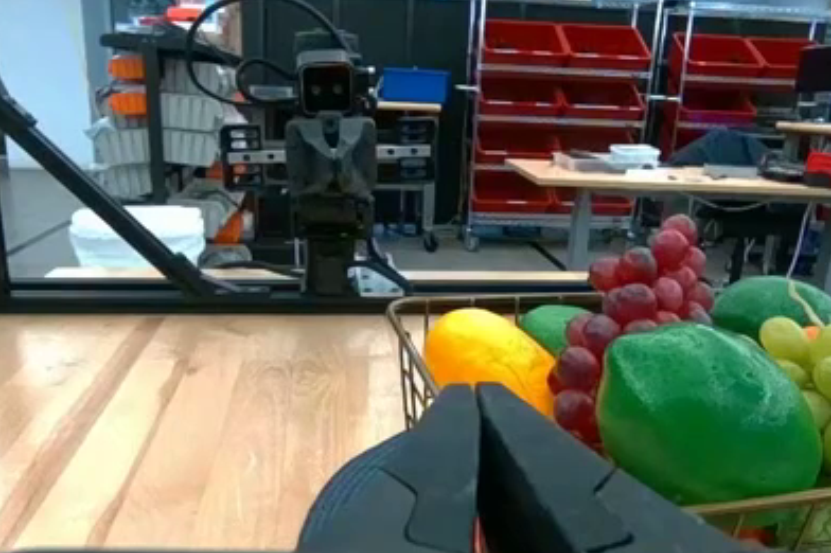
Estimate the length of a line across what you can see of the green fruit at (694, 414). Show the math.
Actual size ≈ 6.9 cm
Edge pixels: (598, 414), (810, 414)
Size in pixels = 810 - 598 = 212 px
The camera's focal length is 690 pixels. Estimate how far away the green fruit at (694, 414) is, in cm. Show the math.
Depth = focal length · actual size / size in pixels = 690 · 6.9 / 212 = 22.5 cm
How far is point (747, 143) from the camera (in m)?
3.230
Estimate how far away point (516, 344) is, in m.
0.343
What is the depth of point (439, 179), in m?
4.677
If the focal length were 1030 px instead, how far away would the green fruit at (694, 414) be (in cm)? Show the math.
Depth = focal length · actual size / size in pixels = 1030 · 6.9 / 212 = 33.5 cm
